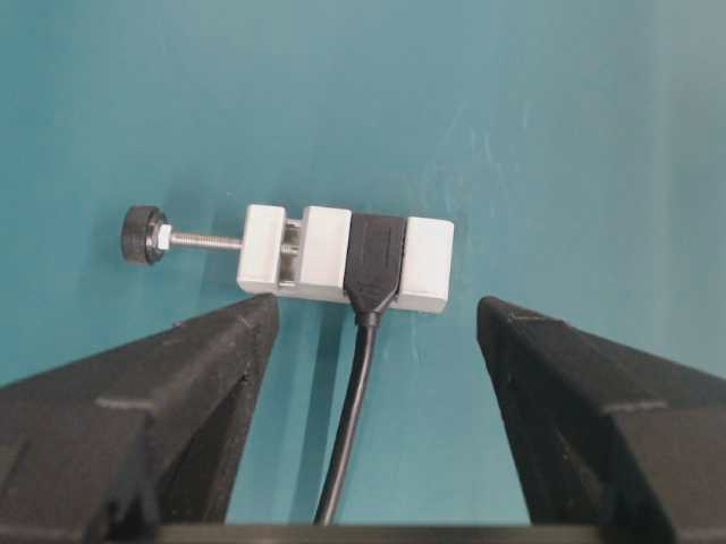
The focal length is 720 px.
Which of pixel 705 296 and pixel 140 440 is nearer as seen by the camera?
pixel 140 440

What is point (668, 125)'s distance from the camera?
264mm

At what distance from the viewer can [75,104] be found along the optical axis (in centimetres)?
26.3

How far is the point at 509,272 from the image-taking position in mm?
249

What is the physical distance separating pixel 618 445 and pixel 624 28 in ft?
0.75

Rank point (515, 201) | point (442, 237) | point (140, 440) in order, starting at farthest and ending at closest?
point (515, 201) → point (442, 237) → point (140, 440)

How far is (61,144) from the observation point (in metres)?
0.26

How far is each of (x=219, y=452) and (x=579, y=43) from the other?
0.21 m

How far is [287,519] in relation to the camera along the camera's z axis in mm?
229

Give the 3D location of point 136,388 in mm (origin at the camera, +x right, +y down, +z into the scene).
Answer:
(-30, 17, 100)

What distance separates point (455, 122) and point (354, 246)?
0.231 feet

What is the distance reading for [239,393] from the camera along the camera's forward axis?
0.465ft

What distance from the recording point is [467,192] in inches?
10.10

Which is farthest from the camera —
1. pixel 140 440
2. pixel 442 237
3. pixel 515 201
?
pixel 515 201

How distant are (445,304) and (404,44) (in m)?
0.10

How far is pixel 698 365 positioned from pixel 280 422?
141mm

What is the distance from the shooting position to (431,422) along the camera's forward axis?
0.24 meters

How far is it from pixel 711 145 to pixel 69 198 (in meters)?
0.23

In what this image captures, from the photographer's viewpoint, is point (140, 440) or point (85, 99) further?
point (85, 99)

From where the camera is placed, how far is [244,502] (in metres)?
0.23

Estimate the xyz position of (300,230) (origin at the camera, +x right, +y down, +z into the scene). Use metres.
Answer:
(-0.017, -0.013, 0.241)

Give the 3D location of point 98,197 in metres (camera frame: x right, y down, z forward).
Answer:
(-0.089, -0.025, 0.254)

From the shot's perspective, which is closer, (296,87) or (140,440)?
(140,440)
